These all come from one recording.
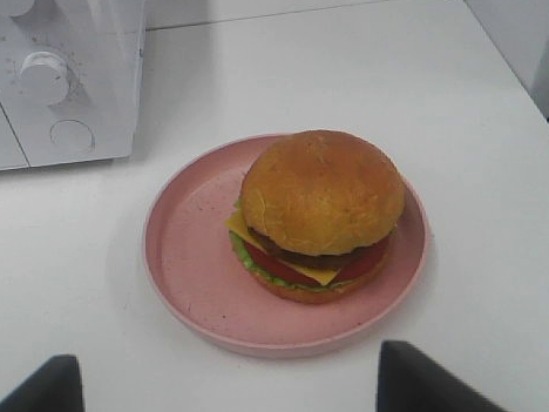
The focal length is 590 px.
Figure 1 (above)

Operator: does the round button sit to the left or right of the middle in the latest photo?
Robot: left
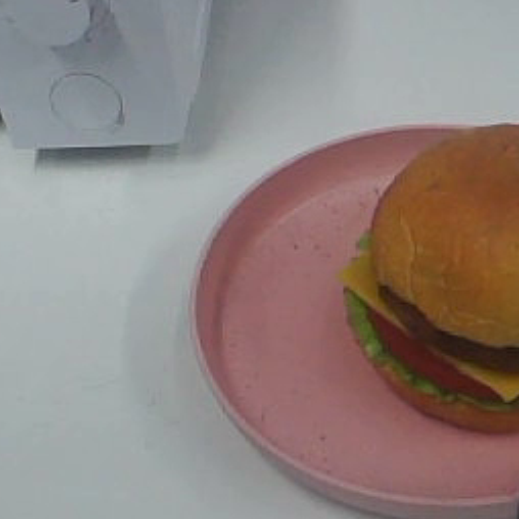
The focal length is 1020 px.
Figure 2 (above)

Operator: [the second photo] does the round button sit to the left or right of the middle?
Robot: left
